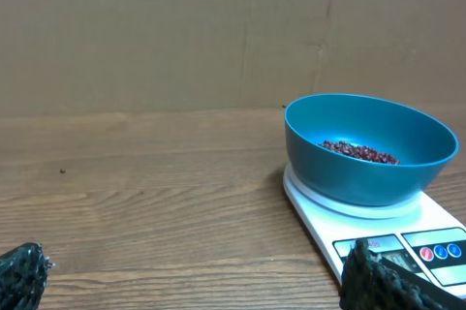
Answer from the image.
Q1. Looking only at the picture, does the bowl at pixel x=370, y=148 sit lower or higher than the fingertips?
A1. Higher

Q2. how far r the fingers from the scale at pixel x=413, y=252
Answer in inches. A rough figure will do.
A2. 11 in

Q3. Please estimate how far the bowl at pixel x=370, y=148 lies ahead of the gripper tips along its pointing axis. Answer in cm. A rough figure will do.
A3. 29 cm

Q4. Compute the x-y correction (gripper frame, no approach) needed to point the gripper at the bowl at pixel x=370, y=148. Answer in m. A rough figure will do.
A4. Right: 0.22 m and down: 0.10 m

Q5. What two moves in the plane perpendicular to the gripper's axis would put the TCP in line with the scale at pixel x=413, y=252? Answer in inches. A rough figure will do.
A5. Right: 8 in and down: 5 in

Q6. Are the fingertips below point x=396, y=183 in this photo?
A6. Yes

